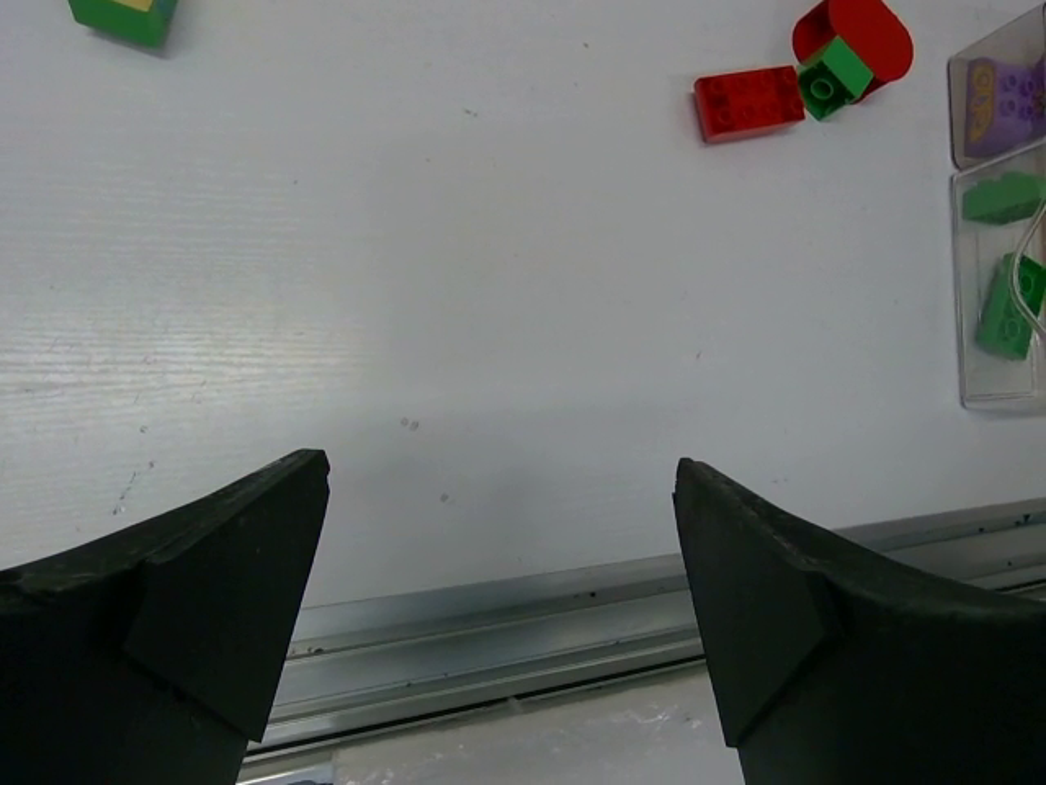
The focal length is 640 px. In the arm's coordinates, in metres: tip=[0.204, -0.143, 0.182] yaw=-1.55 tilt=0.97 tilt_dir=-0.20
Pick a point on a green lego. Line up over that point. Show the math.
Green lego: at (834, 77)
Where the gripper would land: (402, 448)
Offset right in the image ≈ 0.232 m
Offset up in the image ≈ 0.210 m
Image right, in the arm's axes = (cos(yaw), sin(yaw)) = (cos(-1.55), sin(-1.55)) = (0.021, -1.000)
Image up, in the arm's axes = (-sin(yaw), cos(yaw)) = (1.000, 0.021)
Move = offset right × image right + offset up × image up = 0.232 × (0.021, -1.000) + 0.210 × (1.000, 0.021) = (0.215, -0.228) m
Target = tip + move = (0.204, -0.143) + (0.215, -0.228) = (0.419, -0.371) m
Length of the move = √(0.215² + (-0.228)²) = 0.313 m
Lined up before the move (within 0.02 m)? 0.313 ≥ 0.02, so no
